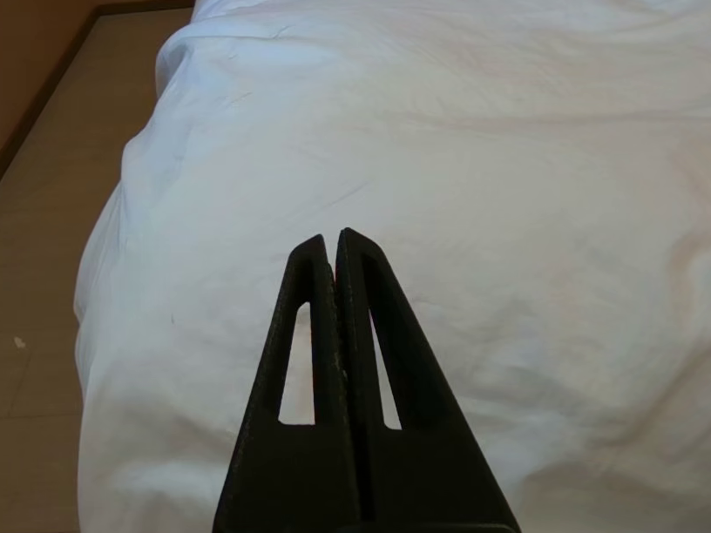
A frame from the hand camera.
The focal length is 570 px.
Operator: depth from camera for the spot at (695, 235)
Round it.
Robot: 30 centimetres
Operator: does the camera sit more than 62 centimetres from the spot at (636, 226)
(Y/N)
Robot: N
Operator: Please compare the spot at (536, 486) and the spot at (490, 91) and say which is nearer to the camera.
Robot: the spot at (536, 486)
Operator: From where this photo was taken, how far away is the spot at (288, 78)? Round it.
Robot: 42 centimetres
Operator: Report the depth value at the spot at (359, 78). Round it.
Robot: 41 centimetres
